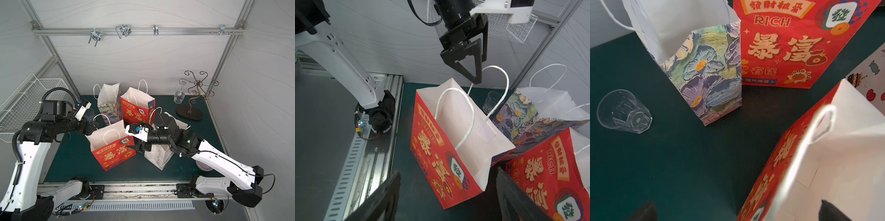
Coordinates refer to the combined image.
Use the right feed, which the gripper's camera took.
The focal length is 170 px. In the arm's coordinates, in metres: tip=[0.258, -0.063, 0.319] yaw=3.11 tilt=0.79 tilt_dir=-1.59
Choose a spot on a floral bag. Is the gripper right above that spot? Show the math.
Floral bag: pixel (707, 75)
Going straight down, the gripper lands at: (738, 184)
Error right in the picture ≈ -0.048 m
Error up in the picture ≈ 0.161 m
Picture right, in the arm's axes = (cos(yaw), sin(yaw)) = (cos(3.11), sin(3.11)) = (-1.000, 0.032)
Picture up, in the arm's axes = (-sin(yaw), cos(yaw)) = (-0.032, -1.000)
Move = error right × picture right + error up × picture up = -0.048 × (-1.000, 0.032) + 0.161 × (-0.032, -1.000) = (0.043, -0.163) m
Target = tip + move = (0.258, -0.063) + (0.043, -0.163) = (0.301, -0.226) m
Distance to move = √(0.043² + (-0.163)²) = 0.169 m
Lined up (within 0.02 m)? 0.169 ≥ 0.02, so no
